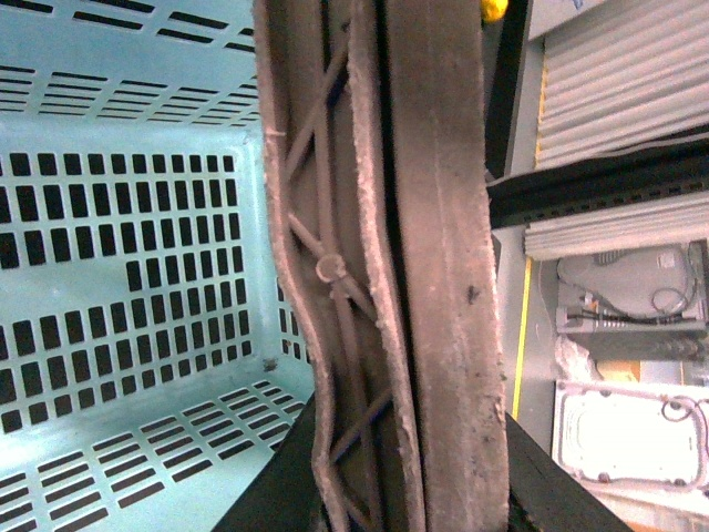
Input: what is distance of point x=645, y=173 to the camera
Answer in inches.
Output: 25.5
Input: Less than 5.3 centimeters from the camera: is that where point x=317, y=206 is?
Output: no
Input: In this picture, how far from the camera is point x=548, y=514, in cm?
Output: 6.1
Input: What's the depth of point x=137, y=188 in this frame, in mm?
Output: 302
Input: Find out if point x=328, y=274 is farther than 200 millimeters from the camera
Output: no
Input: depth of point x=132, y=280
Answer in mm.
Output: 306
